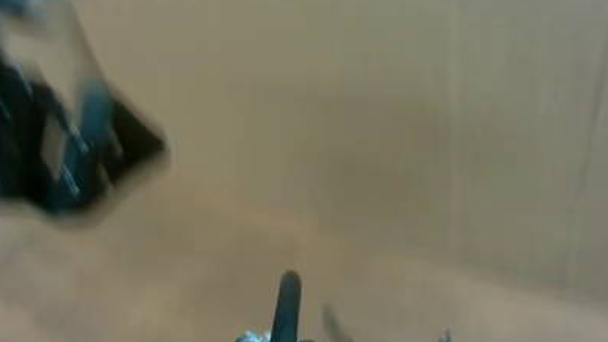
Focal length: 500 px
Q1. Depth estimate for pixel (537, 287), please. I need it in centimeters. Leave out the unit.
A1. 63.7

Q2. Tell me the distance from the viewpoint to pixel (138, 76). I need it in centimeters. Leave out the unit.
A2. 89.3

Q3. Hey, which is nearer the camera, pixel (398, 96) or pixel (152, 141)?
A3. pixel (152, 141)

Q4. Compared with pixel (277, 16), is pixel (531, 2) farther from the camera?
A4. No

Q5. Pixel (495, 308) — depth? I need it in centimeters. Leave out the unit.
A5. 62.7

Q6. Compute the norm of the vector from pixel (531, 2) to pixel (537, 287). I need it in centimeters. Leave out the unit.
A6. 36.1

